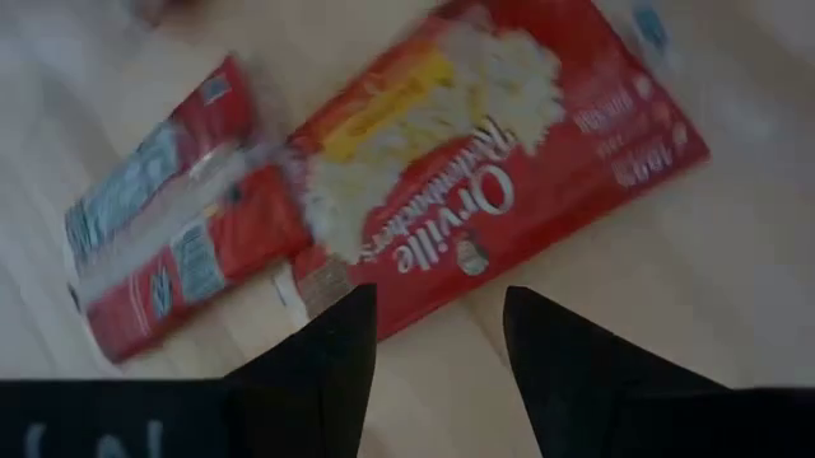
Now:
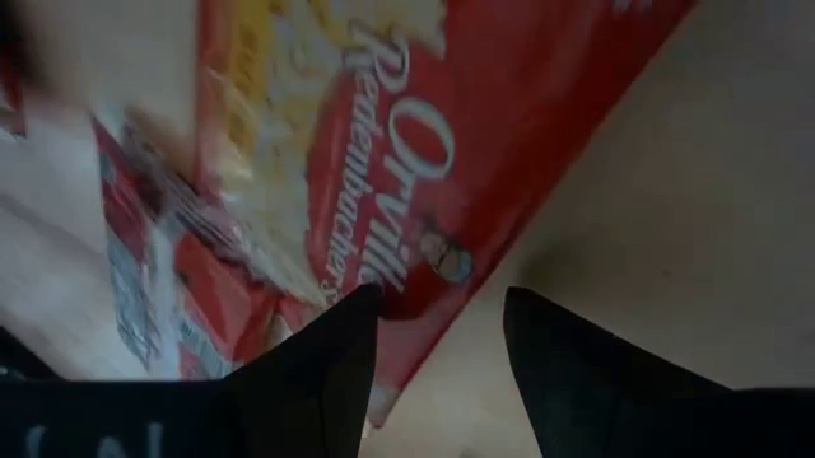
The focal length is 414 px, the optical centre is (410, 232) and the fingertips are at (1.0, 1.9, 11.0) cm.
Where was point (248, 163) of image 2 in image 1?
[357, 148]
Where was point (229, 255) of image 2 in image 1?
[292, 198]
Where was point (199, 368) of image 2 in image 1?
[171, 274]
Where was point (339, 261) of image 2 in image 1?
[388, 235]
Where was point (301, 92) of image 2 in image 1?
[431, 130]
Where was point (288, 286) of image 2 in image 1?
[327, 239]
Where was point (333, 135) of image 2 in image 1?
[433, 162]
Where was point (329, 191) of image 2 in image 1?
[410, 191]
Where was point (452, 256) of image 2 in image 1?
[476, 259]
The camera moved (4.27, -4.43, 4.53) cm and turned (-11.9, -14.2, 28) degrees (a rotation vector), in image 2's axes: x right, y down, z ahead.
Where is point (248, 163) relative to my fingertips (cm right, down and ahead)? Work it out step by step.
In image 1: (357, 148)
Lens distortion: small
Corrected for the turn = (357, 148) rotated by (11.9, 14.2, -28) degrees = (400, 70)
Shift in x = 400 - 248 = 152 px
Pixels from centre = 400 - 410 = -10 px
Depth = (focal length * move right - pixels from centre * move ahead) / shift = (414 * 4.27 - (-10) * 4.53) / 152 = (1767.78 - (-45.3)) / 152 = 1813.08 / 152 = 11.9 cm
Right of the camera = (x - centre x) * depth / focal length = (248 - 410) * 11.9 / 414 = -4.7 cm
Down from the camera = (y - centre y) * depth / focal length = (163 - 232) * 11.9 / 414 = -2.0 cm
Offset = (right, down, depth) - fingertips = (-4.7, -2.0, 11.9) - (1.0, 1.9, 11.0) = (-5.7, -3.9, 0.9) cm
Between the fingers? no
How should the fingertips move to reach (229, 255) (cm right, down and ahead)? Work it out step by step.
In image 1: (292, 198)
Lens distortion: small
Corrected for the turn = (292, 198) rotated by (11.9, 14.2, -28) degrees = (370, 150)
Shift in x = 370 - 229 = 141 px
Pixels from centre = 370 - 410 = -40 px
Depth = (focal length * move right - pixels from centre * move ahead) / shift = (414 * 4.27 - (-40) * 4.53) / 141 = (1767.78 - (-181.2)) / 141 = 1948.98 / 141 = 13.8 cm
Right of the camera = (x - centre x) * depth / focal length = (229 - 410) * 13.8 / 414 = -6.0 cm
Down from the camera = (y - centre y) * depth / focal length = (255 - 232) * 13.8 / 414 = 0.8 cm
Offset = (right, down, depth) - fingertips = (-6.0, 0.8, 13.8) - (1.0, 1.9, 11.0) = (-7.0, -1.1, 2.8) cm
Between the fingers? no
